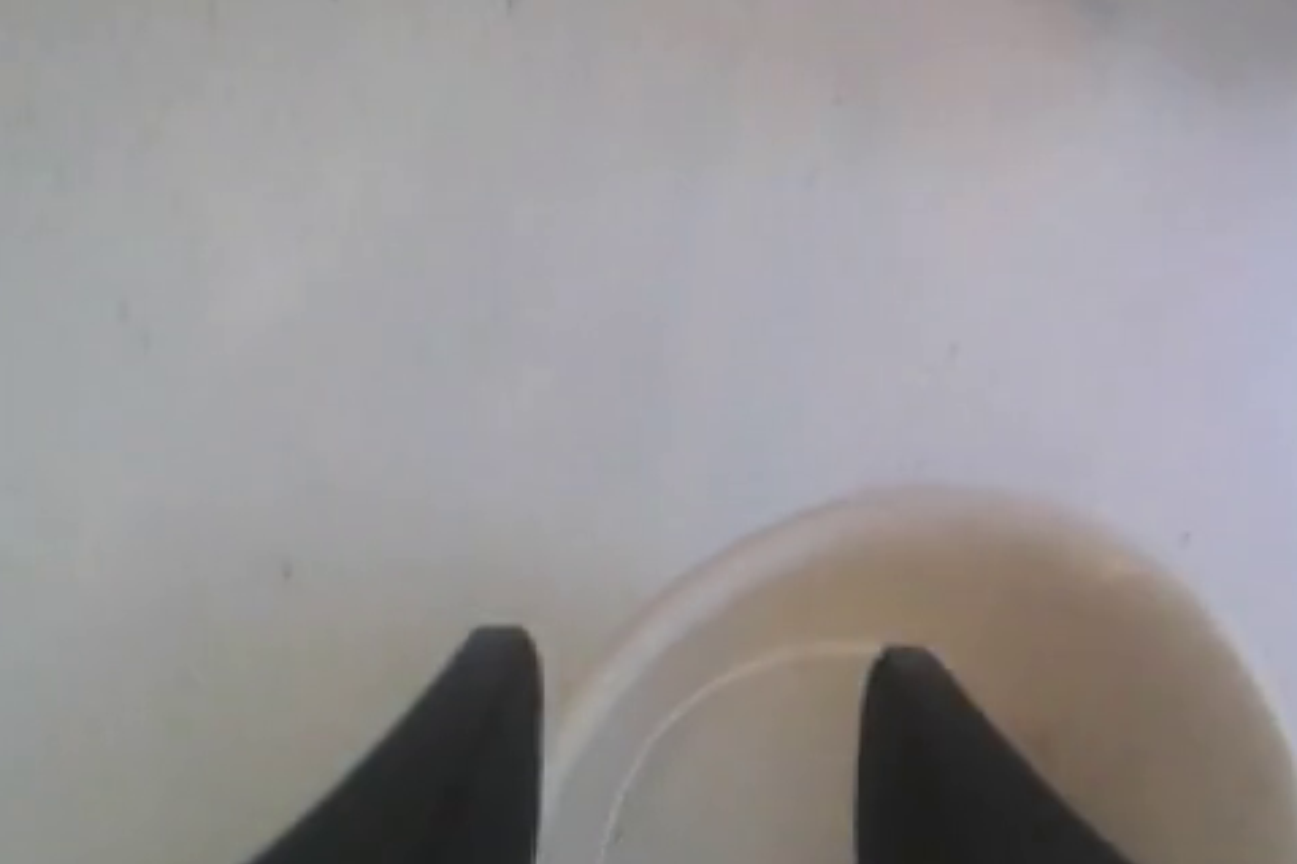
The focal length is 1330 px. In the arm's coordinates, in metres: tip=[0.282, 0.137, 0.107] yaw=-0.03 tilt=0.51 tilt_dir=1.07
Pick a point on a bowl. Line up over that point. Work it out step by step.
Bowl: pixel (1081, 659)
Where the gripper would land: (543, 683)
Offset right in the image ~ 0.083 m
Offset up in the image ~ 0.007 m
Image right, in the arm's axes = (cos(yaw), sin(yaw)) = (cos(-0.03), sin(-0.03)) = (1.000, -0.030)
Image up, in the arm's axes = (-sin(yaw), cos(yaw)) = (0.030, 1.000)
Move = offset right * image right + offset up * image up = 0.083 * (1.000, -0.030) + 0.007 * (0.030, 1.000) = (0.083, 0.005) m
New position = tip + move = (0.282, 0.137) + (0.083, 0.005) = (0.365, 0.142) m
Distance to move = sqrt(0.083**2 + 0.005**2) = 0.083 m
Lined up before the move (within 0.02 m)? 0.083 >= 0.02, so no
